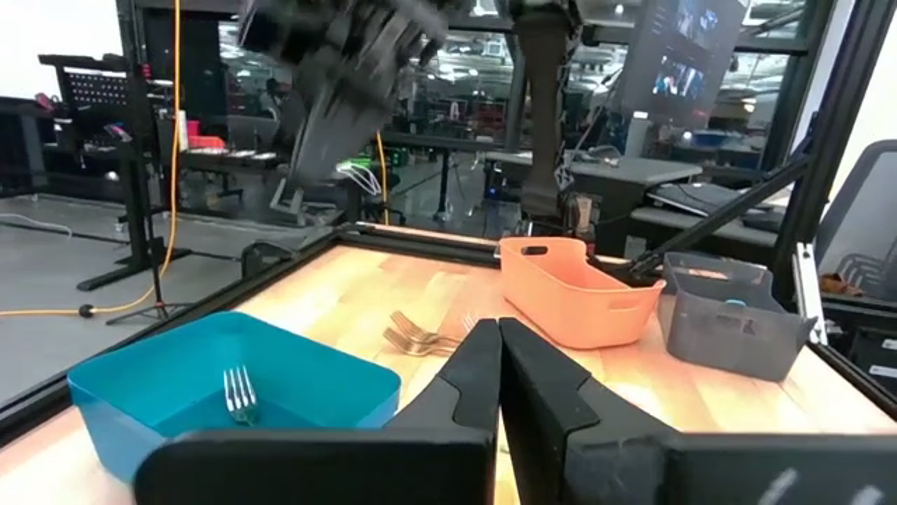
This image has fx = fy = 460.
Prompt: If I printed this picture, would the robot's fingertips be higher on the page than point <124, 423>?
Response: yes

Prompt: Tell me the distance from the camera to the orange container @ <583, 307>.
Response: about 19.6 in

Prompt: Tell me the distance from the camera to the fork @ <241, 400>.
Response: about 14.5 in

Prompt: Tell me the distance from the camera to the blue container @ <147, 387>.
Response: about 13.1 in

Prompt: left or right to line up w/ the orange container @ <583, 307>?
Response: right

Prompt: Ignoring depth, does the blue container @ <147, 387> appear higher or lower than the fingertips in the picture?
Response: lower

